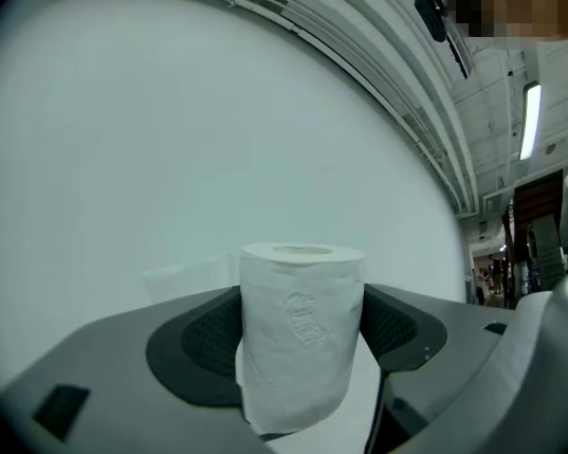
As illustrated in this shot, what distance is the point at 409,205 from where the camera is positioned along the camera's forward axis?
76.1 centimetres

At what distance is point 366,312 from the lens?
0.075m

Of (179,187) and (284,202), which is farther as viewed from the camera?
(284,202)

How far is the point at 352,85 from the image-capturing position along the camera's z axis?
2.725 ft

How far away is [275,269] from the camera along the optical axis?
6.7 cm

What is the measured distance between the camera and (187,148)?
283 mm

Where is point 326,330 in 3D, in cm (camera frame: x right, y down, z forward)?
(1.9, 4.9, 6.7)

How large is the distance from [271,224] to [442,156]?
2.223 m

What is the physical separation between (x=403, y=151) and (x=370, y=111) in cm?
43.0

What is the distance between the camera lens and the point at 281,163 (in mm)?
385

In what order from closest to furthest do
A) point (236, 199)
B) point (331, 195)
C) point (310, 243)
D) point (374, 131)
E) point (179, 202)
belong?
1. point (179, 202)
2. point (236, 199)
3. point (310, 243)
4. point (331, 195)
5. point (374, 131)

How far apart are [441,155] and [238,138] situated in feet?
7.240

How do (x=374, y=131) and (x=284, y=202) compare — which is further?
(x=374, y=131)

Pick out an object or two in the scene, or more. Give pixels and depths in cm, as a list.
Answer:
- roll (301, 330): 6.6 cm

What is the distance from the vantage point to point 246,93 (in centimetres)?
37.7

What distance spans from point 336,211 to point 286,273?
0.413 meters

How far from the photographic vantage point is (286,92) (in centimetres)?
45.8

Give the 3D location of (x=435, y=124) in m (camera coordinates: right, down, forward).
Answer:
(1.317, -0.894, 0.869)
